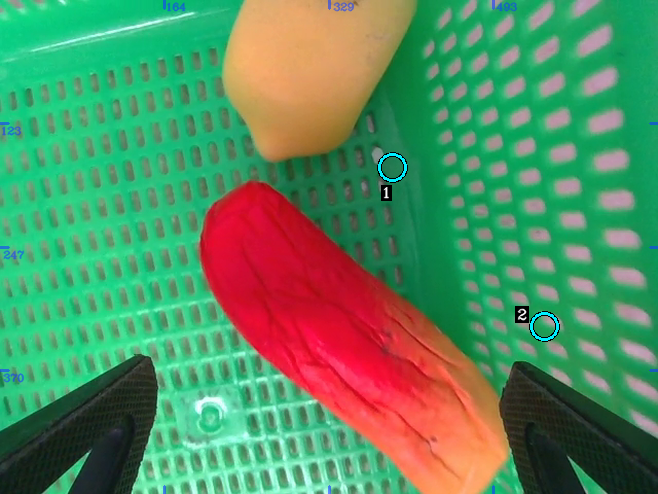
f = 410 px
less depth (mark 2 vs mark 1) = Mark 2
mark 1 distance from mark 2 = 7.5 cm
